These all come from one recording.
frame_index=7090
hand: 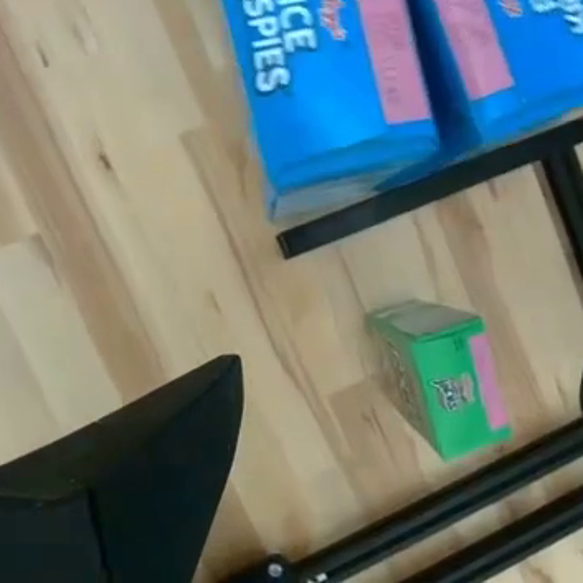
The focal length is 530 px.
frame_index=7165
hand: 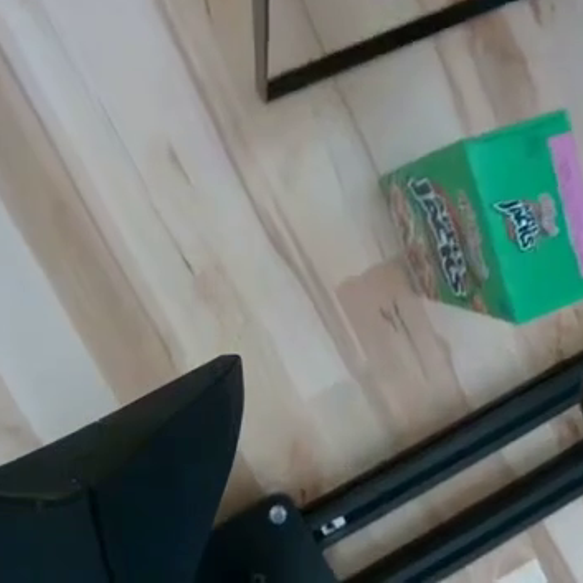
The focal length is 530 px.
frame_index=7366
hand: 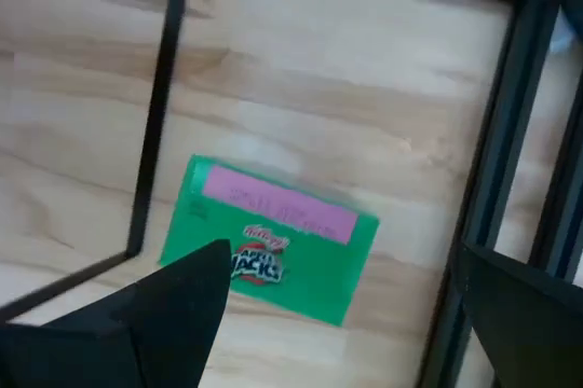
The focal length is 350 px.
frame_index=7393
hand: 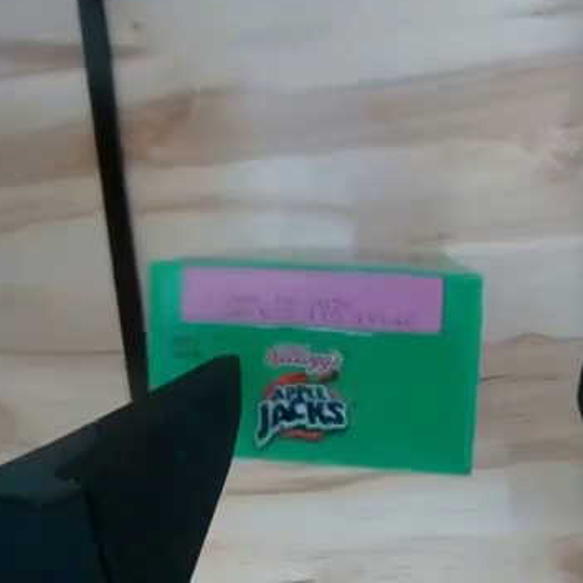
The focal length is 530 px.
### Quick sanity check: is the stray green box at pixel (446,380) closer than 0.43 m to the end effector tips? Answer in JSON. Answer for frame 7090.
{"value": true}

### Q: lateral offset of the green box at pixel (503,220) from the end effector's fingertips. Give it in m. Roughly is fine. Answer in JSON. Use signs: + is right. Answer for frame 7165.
{"right_m": 0.04}

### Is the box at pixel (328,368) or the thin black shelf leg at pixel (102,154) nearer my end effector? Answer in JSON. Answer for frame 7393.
{"value": "box"}

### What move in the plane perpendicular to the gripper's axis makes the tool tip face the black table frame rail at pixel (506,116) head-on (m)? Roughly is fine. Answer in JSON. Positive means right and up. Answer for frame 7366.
{"right_m": 0.11, "up_m": 0.03}

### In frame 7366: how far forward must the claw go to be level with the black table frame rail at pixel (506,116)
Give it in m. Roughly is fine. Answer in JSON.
{"value_m": 0.13}

